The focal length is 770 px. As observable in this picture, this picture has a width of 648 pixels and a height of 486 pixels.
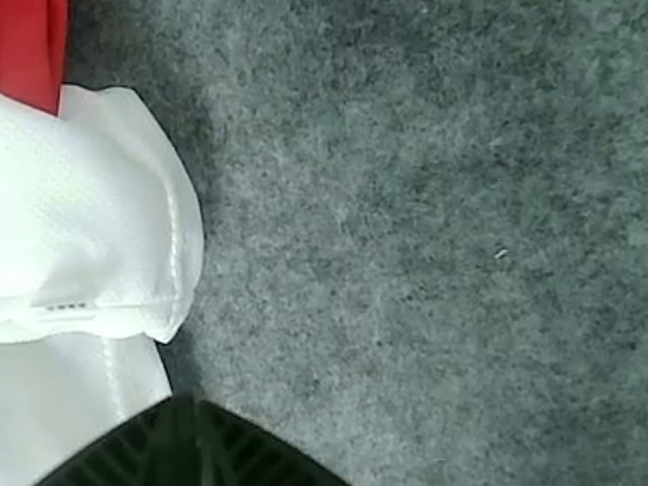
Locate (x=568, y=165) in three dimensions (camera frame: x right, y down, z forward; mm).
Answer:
(68, -22, 228)

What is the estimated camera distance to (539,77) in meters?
0.22

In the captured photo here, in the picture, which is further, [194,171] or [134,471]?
[194,171]

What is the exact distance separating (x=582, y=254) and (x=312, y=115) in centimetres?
8.8

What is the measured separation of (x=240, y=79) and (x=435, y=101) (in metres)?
0.06

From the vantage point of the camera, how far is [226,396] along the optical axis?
233 millimetres

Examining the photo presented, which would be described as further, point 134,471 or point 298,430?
point 298,430

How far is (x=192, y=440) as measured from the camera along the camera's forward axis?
11.9cm

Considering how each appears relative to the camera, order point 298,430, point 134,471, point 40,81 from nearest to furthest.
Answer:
point 134,471 < point 40,81 < point 298,430

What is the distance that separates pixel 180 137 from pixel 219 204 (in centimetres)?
2.2

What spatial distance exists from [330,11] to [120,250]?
9.5 centimetres

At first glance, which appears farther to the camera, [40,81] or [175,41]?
[175,41]

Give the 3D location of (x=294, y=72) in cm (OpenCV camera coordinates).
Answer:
(-0.8, -4.7, 21.9)

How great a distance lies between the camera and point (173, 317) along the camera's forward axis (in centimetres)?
19.0

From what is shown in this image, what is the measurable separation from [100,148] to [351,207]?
0.280 feet

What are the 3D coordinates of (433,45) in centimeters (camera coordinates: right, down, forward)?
(3.0, -5.4, 22.0)

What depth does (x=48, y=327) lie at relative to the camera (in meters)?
0.16

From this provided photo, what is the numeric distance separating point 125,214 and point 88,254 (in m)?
0.01

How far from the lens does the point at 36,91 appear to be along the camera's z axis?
0.18 m

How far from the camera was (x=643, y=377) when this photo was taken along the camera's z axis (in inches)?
9.48

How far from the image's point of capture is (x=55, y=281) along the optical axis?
15.4 cm

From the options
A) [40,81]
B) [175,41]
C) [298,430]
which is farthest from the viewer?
[298,430]

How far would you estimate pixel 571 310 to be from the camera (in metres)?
0.24
